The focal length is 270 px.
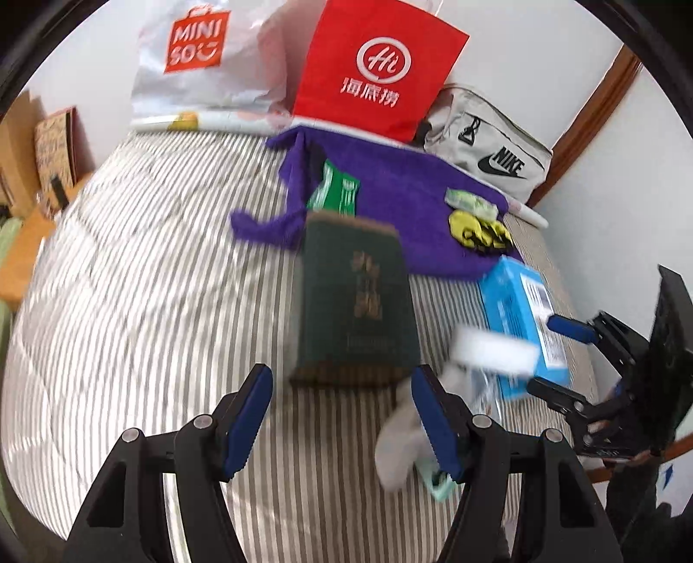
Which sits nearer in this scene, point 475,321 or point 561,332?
point 561,332

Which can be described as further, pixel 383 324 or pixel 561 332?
pixel 561 332

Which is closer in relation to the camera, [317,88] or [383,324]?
[383,324]

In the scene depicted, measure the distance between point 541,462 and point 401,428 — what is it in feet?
0.380

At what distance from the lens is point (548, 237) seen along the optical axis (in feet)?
2.008

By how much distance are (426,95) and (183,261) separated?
44.3cm

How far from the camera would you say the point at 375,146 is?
342 mm

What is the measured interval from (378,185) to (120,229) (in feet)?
1.055

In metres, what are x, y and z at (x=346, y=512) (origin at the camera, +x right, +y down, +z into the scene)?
(0.003, 0.154, 0.149)

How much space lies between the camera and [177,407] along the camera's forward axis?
0.148m

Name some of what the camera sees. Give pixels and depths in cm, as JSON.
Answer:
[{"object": "green book", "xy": [353, 299], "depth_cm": 16.1}]

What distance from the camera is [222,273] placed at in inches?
8.27

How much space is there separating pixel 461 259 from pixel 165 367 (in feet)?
0.975

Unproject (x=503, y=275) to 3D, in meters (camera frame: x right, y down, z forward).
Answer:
(0.185, -0.029, 0.266)

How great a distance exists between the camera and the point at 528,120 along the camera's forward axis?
368mm

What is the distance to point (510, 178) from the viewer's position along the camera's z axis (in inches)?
17.21

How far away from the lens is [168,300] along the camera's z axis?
0.182m

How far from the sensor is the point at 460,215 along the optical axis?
324 millimetres
